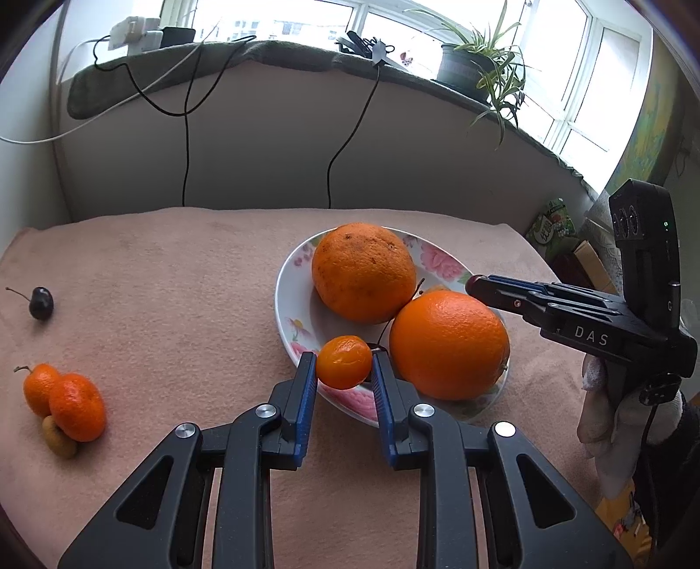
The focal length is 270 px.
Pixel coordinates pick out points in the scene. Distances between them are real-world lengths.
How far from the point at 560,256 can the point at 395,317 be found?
0.815m

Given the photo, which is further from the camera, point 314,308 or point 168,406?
point 314,308

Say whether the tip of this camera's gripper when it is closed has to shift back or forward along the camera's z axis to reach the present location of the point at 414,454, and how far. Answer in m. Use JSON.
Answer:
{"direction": "back", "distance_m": 0.065}

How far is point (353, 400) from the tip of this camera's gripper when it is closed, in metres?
0.023

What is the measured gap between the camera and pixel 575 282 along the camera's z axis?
585mm

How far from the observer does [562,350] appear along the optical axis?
0.760ft

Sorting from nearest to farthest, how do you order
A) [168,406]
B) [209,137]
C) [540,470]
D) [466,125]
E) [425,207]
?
1. [540,470]
2. [168,406]
3. [209,137]
4. [466,125]
5. [425,207]

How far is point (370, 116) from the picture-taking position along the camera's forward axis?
35.3cm

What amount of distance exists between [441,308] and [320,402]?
0.293 ft

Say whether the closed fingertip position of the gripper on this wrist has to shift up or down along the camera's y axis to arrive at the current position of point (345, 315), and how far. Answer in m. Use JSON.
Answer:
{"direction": "up", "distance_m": 0.020}

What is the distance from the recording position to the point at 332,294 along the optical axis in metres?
0.161

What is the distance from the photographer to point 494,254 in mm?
334

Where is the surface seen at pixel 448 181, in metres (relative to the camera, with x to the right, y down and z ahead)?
(0.214, -0.226, 0.491)

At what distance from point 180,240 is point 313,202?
0.266 metres

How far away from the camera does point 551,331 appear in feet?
0.365

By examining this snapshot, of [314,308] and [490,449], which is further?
[314,308]

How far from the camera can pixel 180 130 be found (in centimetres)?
27.6

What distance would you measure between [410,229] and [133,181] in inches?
16.64

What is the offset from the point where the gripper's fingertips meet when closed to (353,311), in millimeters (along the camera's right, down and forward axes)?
(5, -23, 30)

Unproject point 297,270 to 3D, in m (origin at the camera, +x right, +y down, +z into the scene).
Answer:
(-0.033, -0.015, 0.186)

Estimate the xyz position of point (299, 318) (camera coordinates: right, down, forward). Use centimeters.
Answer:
(-2.8, 1.7, 16.3)

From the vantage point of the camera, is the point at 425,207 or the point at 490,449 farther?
the point at 425,207

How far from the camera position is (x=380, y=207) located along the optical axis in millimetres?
485

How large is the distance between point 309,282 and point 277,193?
0.903 feet

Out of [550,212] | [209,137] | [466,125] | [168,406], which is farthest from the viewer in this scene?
[550,212]

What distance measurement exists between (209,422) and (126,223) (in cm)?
22.9

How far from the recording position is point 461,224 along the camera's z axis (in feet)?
1.215
